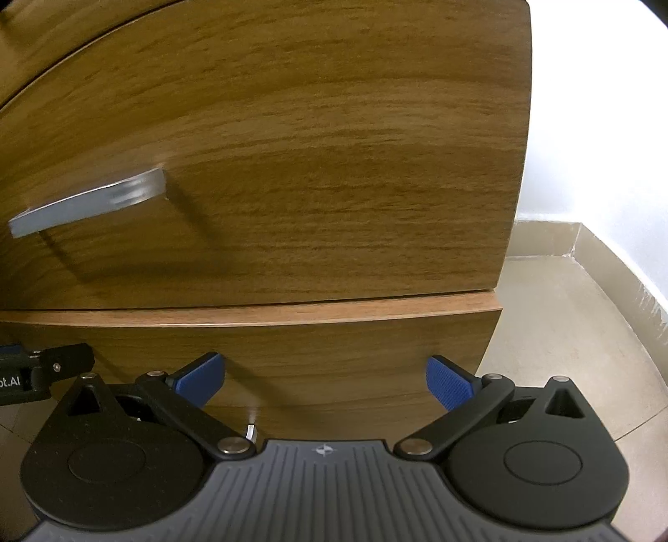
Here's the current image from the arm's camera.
Prompt: Work out how far pixel x=178, y=105 is from pixel x=388, y=71. (Unit: m) Format: JSON
Response: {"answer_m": 0.07}

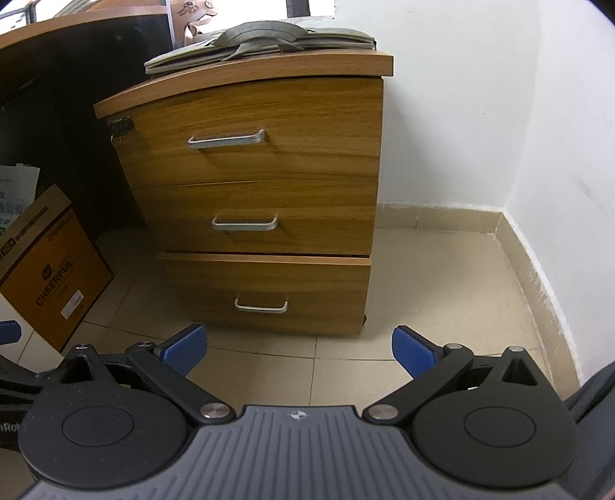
Prompt: Work out how far pixel x=431, y=144 is from pixel x=448, y=200. (Unit: m) Format: JSON
Response: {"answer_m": 0.21}

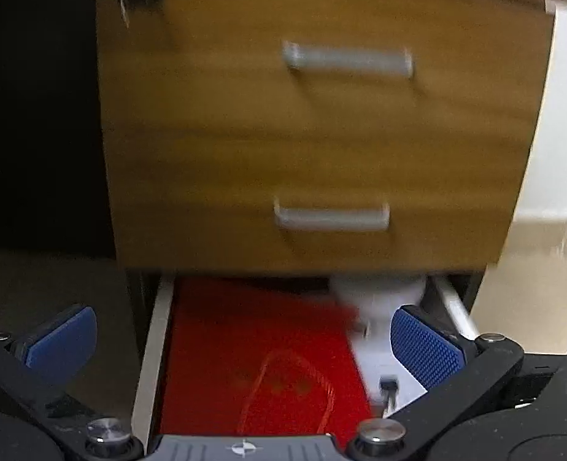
Prompt: Work out how far pixel x=281, y=351 is from pixel x=11, y=2. (Unit: m) Format: JSON
Response: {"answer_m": 0.68}

